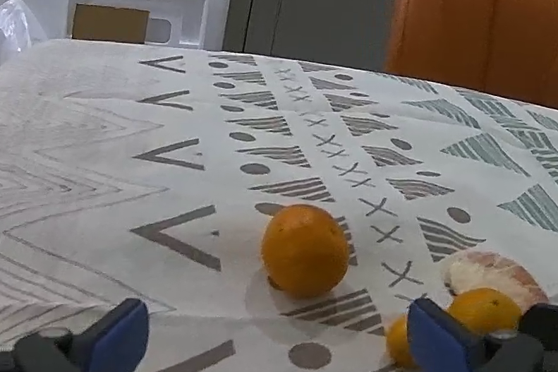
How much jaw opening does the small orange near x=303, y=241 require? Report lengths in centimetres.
The span of the small orange near x=303, y=241 from edge to edge is 3.8 cm.
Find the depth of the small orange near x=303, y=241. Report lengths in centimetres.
In camera coordinates, the small orange near x=303, y=241 has a depth of 22.6 cm.
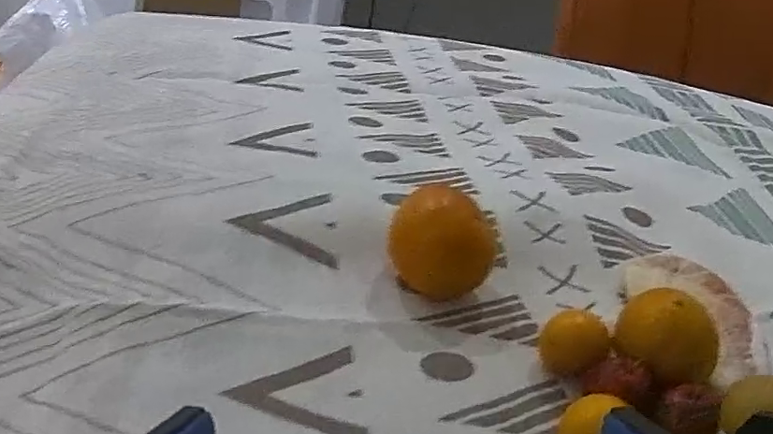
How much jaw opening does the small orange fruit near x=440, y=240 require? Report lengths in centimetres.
The span of the small orange fruit near x=440, y=240 from edge to edge is 3.8 cm.
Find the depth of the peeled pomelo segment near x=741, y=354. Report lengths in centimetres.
In camera coordinates, the peeled pomelo segment near x=741, y=354 has a depth of 24.1 cm.
